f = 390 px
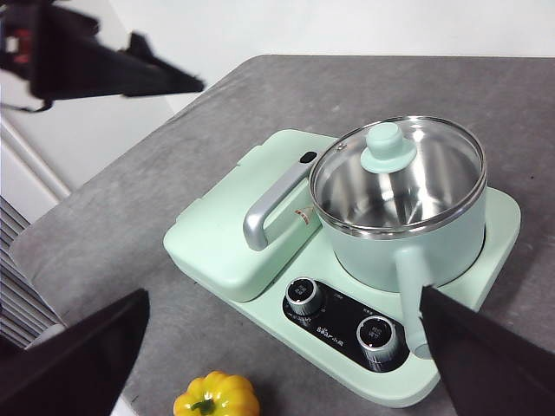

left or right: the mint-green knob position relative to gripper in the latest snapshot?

Right.

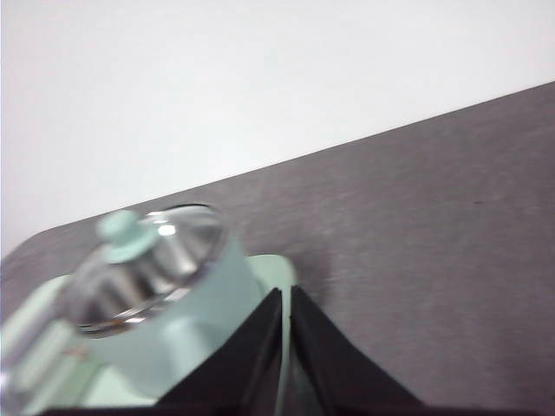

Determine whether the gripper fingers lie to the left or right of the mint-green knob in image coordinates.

Right.

